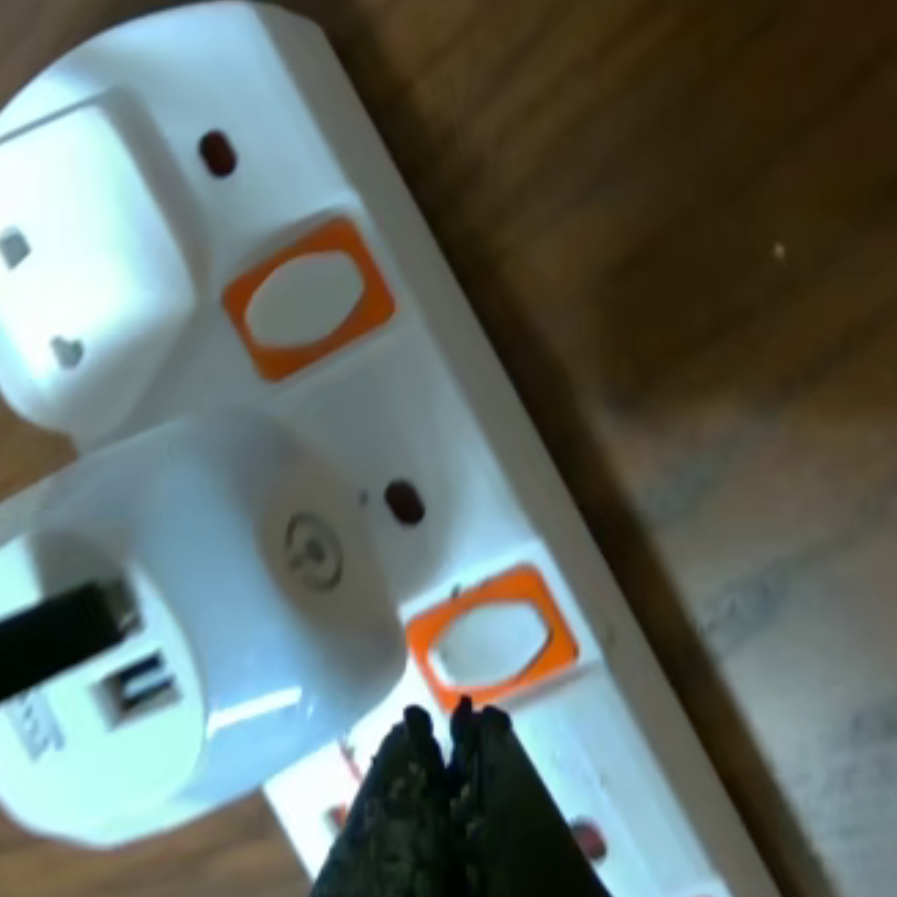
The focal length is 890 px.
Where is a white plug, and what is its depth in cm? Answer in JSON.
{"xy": [204, 514], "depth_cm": 10.2}
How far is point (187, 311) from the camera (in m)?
0.130
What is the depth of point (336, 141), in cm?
12.6
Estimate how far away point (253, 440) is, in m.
0.109
